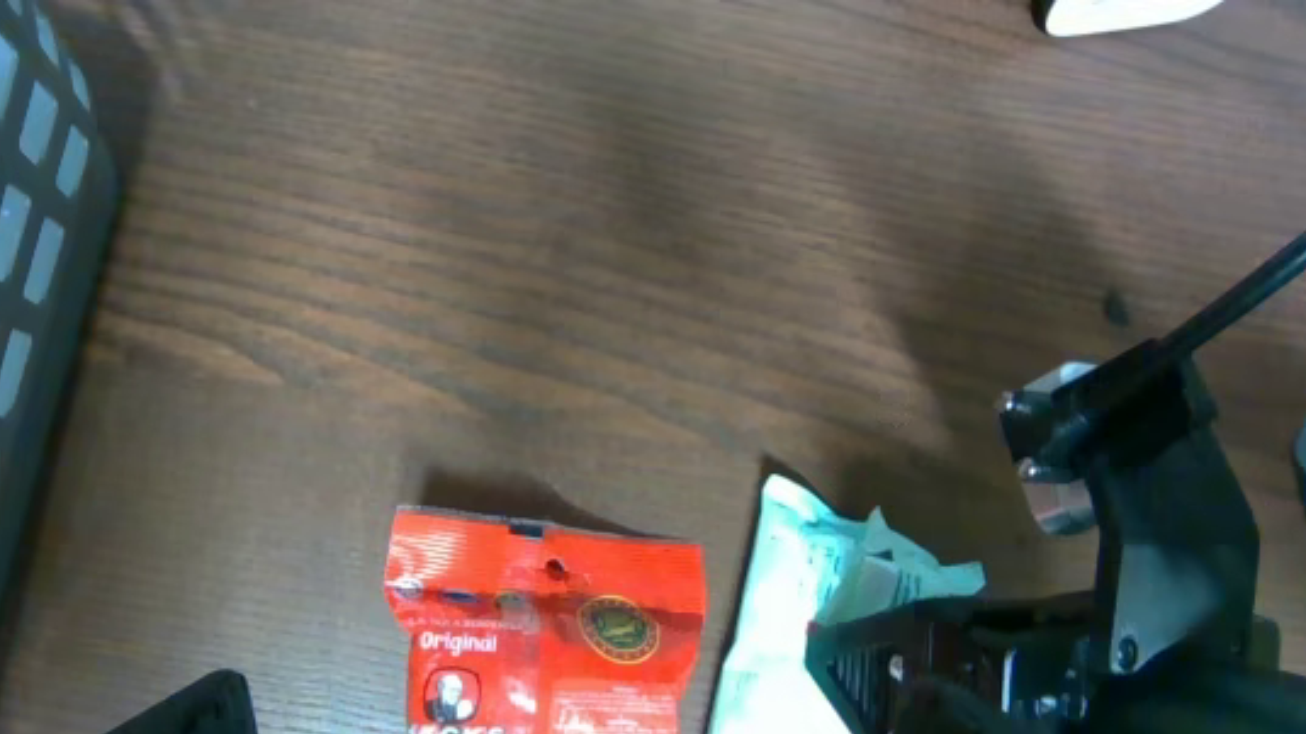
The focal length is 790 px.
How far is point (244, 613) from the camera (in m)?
0.28
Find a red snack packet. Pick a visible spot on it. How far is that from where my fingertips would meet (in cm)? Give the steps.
Where the fingertips would meet: pixel (561, 718), depth ≈ 9.5 cm
Red snack packet: pixel (550, 616), depth ≈ 26.1 cm
Forward = object depth - fingertip depth = 26.1 - 9.5 = 16.6 cm
Right of the fingertips ≈ -0.5 cm
Down from the fingertips ≈ 2.5 cm
Total distance = sqrt(forward^2 + right^2 + down^2) = sqrt(16.6^2 + (-0.5)^2 + 2.5^2) = 16.8 cm
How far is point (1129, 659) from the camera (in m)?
0.18
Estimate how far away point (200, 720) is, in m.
0.09
